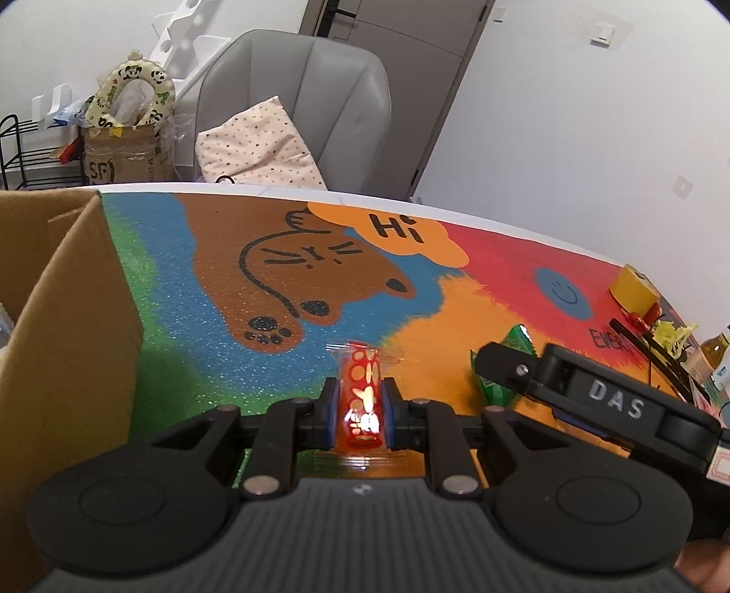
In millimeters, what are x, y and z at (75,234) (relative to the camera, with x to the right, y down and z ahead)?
(-87, -22, 74)

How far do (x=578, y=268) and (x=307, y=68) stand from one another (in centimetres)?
76.4

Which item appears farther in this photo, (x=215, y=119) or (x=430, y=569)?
(x=215, y=119)

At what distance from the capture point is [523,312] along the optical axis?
30.1 cm

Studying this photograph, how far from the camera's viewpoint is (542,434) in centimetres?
7.9

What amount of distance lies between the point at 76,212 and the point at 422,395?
201mm

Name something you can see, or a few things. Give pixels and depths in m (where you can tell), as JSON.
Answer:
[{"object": "red snack packet", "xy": [363, 392], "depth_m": 0.134}, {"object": "dotted cushion", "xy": [260, 142], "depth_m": 0.707}, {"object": "cardboard box", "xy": [69, 319], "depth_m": 0.071}, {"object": "painted table", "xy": [205, 319], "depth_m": 0.193}, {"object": "green snack packet", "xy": [513, 340]}, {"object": "grey chair", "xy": [320, 91], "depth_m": 0.732}]

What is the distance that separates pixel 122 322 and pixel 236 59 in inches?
31.64

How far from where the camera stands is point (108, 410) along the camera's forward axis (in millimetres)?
92

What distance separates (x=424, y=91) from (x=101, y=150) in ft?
5.294

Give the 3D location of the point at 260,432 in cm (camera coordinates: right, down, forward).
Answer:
(-2.6, 3.3, 8.1)

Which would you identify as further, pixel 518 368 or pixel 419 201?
pixel 419 201

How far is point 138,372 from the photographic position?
153 mm

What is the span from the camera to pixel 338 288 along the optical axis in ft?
0.813

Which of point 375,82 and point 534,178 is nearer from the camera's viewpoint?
point 375,82

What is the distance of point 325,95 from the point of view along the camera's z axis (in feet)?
2.412

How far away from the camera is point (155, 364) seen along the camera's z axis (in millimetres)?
161

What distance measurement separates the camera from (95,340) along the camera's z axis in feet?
0.289
